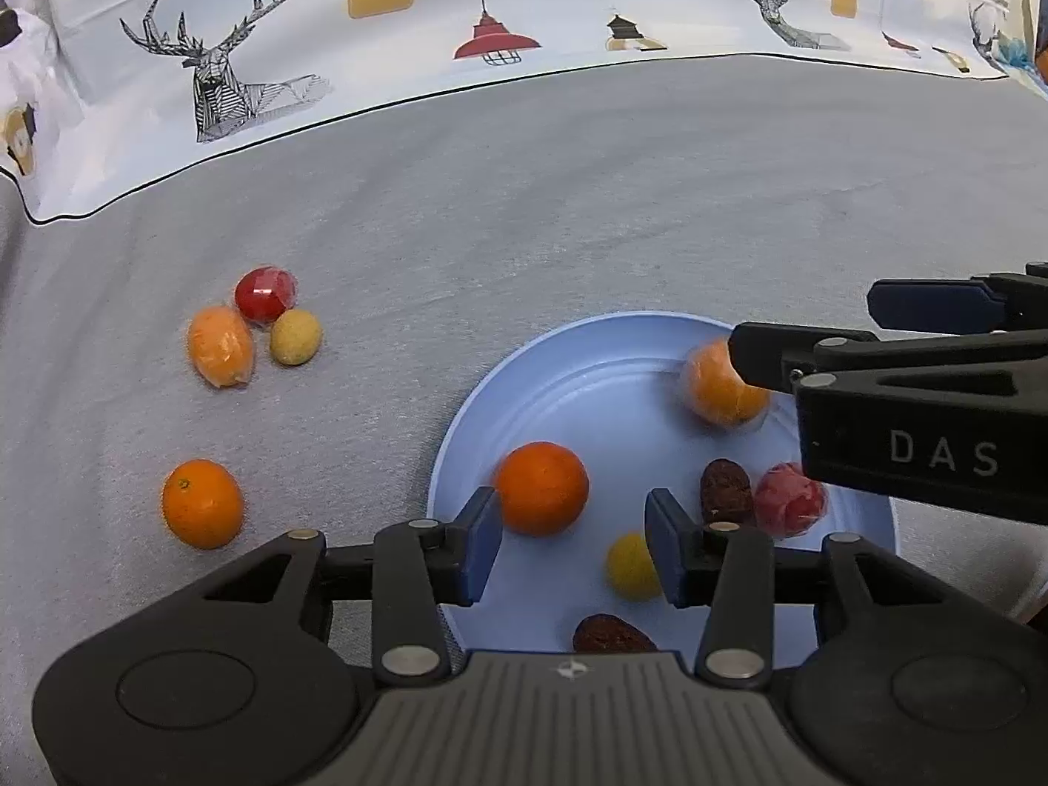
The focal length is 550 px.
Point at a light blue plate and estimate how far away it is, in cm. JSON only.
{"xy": [474, 420], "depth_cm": 22.2}
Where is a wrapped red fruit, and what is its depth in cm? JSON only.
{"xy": [266, 294], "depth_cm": 25.0}
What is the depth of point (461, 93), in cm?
39.7
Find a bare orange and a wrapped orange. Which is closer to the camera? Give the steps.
Bare orange: pixel (203, 503), depth ~ 18.2 cm
Wrapped orange: pixel (715, 387), depth ~ 23.4 cm
Depths: 18.2 < 23.4
Closer to the camera: bare orange
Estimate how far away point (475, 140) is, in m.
0.361
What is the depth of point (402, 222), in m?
0.310
